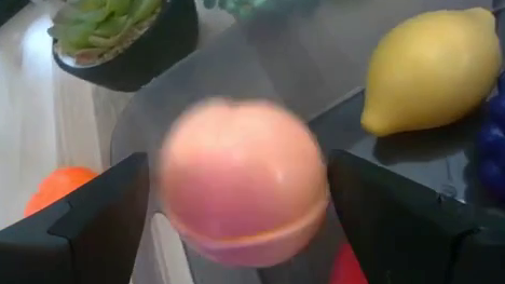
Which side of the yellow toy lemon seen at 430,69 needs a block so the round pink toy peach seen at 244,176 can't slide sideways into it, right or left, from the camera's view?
Left
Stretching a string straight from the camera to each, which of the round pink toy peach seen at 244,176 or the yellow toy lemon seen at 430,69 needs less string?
The round pink toy peach
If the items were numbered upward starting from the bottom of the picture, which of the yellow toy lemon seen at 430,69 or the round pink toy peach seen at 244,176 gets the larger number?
The yellow toy lemon
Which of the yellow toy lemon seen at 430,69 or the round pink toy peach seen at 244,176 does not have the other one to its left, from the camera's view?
The round pink toy peach
